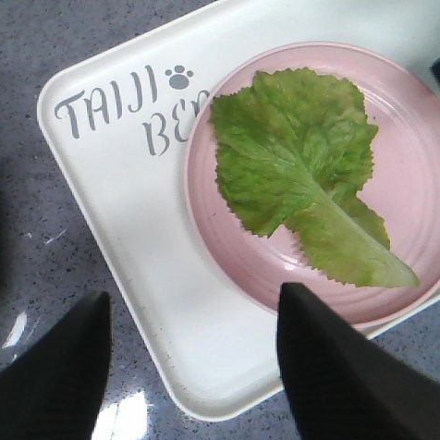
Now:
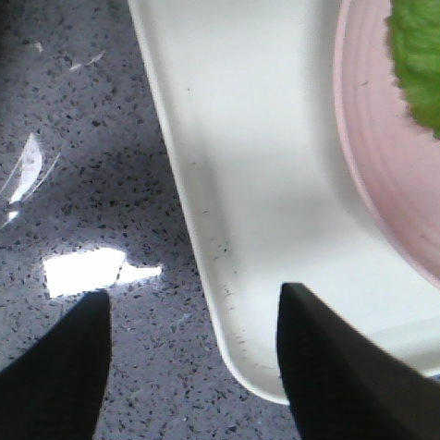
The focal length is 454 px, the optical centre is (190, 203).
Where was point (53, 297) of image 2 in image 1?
hidden
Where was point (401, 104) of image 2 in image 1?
[237, 221]
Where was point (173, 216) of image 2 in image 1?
[125, 316]
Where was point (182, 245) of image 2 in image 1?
[134, 333]
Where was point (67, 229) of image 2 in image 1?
hidden
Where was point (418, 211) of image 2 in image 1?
[264, 277]
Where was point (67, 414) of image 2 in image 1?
on the gripper
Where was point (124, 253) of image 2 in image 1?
hidden
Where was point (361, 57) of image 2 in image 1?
[208, 201]
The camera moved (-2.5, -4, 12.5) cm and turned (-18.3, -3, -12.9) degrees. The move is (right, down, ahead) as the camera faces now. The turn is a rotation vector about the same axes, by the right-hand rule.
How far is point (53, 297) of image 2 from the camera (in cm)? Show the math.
Same point in image 1: hidden, so can't triangulate
Depth ≈ 19.6 cm
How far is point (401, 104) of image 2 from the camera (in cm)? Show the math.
Same point in image 1: (237, 221)
Lens distortion: small
Without the rotation = (237, 221) rotated by (18.3, 3, 12.9) degrees = (275, 87)
Shift in x = 275 - 401 = -126 px
Pixels from centre = 275 - 190 = 85 px
Depth = (focal length × move right - pixels from centre × move ahead) / shift = (454 × (-2.5) - 85 × 12.5) / (-126) = (-1135 - 1062.5) / (-126) = -2197.5 / (-126) = 17.4 cm
